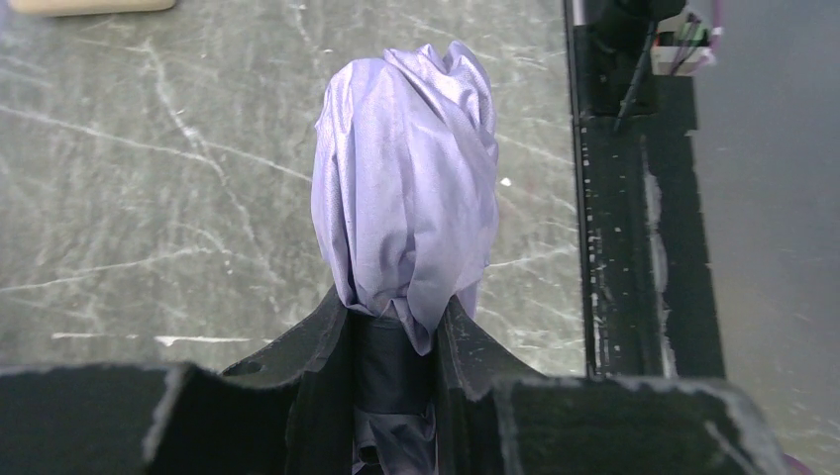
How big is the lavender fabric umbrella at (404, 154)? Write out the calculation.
Real span ≈ 7.4 cm
Endpoints: (404, 51), (404, 328)
Apparent span = 328 − 51 = 277 px
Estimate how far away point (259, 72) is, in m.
0.51
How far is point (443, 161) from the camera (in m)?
0.10
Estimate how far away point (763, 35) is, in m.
0.48
